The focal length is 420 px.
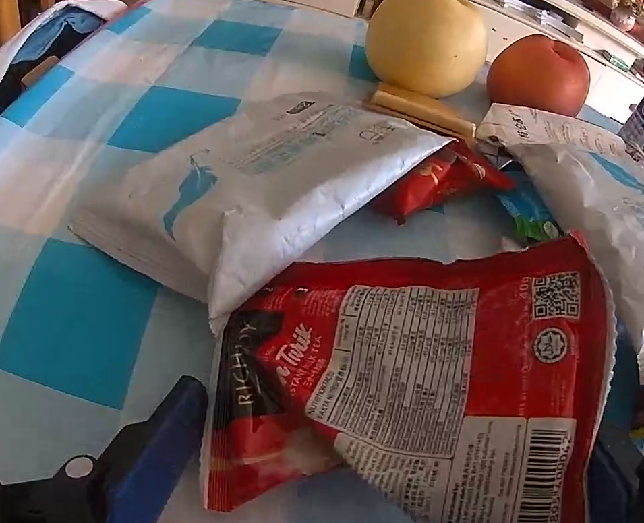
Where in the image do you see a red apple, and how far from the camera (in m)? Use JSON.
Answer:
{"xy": [539, 74], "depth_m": 0.231}

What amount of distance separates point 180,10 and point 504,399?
13.65 inches

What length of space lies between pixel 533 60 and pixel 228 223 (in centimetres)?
23.7

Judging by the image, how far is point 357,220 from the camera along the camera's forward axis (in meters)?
0.177

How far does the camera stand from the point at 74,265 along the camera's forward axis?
0.136m

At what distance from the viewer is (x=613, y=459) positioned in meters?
0.064

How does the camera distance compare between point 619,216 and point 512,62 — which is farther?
point 512,62

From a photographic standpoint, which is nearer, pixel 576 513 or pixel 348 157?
pixel 576 513

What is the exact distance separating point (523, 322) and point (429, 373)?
0.091 ft

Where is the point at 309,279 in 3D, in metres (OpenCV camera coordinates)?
(-0.004, 0.006, 0.128)

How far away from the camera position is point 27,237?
13.8 centimetres

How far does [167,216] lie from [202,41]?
0.605ft

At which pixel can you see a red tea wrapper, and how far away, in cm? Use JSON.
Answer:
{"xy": [418, 397], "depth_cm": 9.8}

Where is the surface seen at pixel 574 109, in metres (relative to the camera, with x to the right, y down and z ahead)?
(0.179, -0.111, 0.242)

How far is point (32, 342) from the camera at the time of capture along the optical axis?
4.54 inches

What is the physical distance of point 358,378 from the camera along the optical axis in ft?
0.347

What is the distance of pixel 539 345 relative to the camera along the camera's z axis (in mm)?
90

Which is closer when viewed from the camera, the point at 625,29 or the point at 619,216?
the point at 619,216

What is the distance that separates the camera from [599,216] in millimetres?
144
